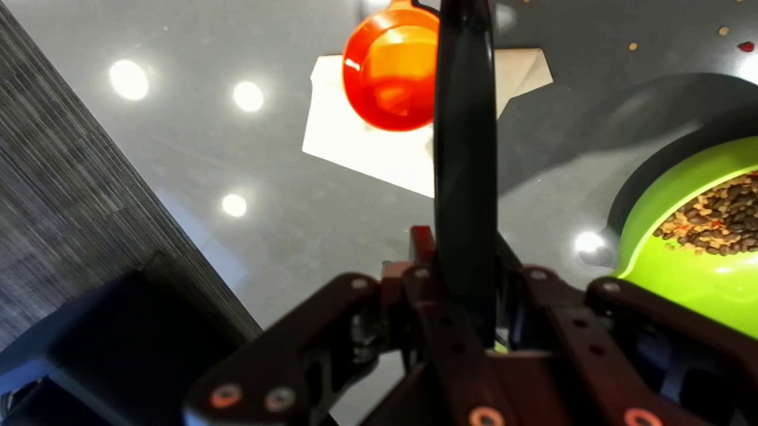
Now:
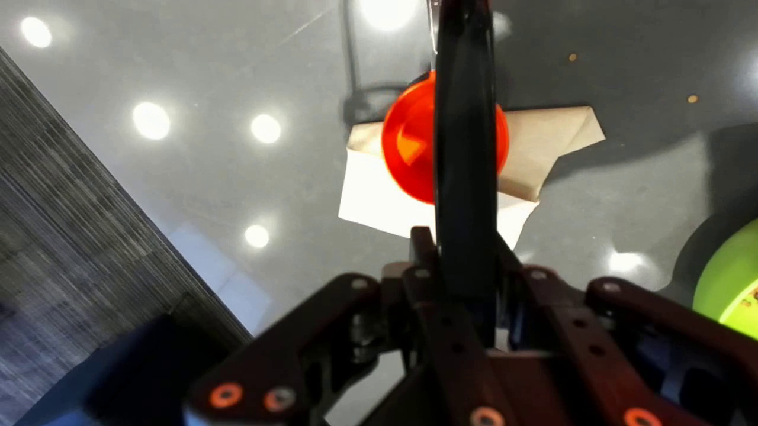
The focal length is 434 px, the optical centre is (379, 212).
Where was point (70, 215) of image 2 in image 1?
[39, 165]
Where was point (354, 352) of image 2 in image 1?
on the gripper
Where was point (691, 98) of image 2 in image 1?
[632, 45]
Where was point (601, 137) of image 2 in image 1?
[550, 80]
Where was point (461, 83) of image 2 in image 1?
moved
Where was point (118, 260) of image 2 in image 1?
[88, 214]
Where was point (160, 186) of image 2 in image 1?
[127, 112]
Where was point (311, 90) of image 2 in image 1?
[278, 17]
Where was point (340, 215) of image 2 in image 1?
[304, 150]
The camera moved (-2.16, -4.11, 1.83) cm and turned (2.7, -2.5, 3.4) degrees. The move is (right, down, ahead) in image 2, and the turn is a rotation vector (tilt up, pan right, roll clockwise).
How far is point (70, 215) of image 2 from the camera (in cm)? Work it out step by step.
Same point in image 1: (39, 165)
Lens distortion: small
Corrected for the turn = (39, 165) rotated by (-2.7, 2.5, -3.4) degrees = (68, 206)
Parallax in y = 206 - 215 = -9 px, too small to triangulate
Depth by eye: about 184.9 cm
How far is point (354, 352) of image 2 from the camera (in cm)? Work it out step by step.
Same point in image 1: it moves with the camera, so can't triangulate
Depth by eye: about 12.1 cm
